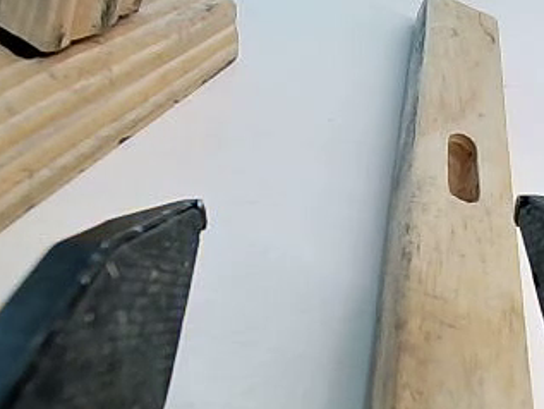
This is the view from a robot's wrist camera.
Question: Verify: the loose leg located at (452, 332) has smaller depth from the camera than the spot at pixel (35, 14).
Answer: Yes

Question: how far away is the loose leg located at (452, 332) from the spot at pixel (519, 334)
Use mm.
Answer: 19 mm

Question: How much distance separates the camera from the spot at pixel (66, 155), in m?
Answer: 0.160 m

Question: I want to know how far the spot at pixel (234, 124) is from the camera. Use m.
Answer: 0.195 m

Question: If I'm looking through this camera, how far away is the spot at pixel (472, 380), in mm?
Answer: 115 mm

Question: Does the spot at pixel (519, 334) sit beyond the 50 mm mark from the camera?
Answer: Yes

